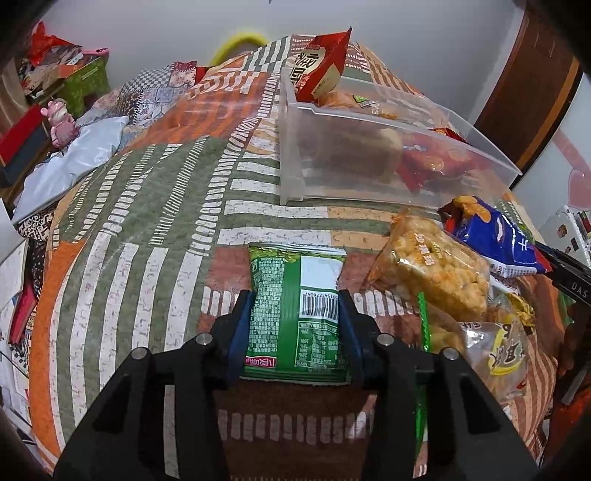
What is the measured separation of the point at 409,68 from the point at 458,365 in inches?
75.95

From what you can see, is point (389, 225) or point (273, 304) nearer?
point (273, 304)

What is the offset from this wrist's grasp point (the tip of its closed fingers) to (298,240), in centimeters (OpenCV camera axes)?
(0.2, -3.4, 1.7)

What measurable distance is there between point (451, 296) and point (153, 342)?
16.5 cm

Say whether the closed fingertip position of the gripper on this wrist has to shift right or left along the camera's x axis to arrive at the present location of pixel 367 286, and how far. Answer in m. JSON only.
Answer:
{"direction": "right", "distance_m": 0.043}

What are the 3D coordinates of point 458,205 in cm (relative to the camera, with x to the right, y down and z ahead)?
(13.6, -2.8, 15.3)

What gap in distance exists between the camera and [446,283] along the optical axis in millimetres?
102

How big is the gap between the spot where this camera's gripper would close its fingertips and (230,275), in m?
0.04

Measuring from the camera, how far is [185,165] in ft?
0.57

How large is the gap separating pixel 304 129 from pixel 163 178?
0.12 metres

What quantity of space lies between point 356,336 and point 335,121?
11.3cm

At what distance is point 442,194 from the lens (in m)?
0.18

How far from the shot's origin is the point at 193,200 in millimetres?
163

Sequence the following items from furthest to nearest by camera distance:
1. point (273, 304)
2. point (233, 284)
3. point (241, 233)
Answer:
point (241, 233), point (233, 284), point (273, 304)

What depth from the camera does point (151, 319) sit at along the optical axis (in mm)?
104

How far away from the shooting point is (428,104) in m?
0.24

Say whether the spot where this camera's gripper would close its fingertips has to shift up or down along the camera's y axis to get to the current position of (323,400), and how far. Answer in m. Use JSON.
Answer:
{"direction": "down", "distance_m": 0.046}

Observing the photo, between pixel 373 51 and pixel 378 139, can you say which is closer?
pixel 378 139

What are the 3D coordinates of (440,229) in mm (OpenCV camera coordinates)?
(94, -6, 127)

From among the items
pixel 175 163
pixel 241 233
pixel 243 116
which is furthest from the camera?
pixel 243 116

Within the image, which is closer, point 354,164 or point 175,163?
point 354,164

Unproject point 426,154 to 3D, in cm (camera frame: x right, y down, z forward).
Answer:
(9.5, -6.2, 13.9)

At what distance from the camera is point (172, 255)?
0.13 meters

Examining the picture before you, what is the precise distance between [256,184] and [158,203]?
0.08 metres

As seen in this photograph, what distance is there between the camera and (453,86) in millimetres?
1275

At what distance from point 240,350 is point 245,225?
9.2cm

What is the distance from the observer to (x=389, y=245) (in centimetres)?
12.7
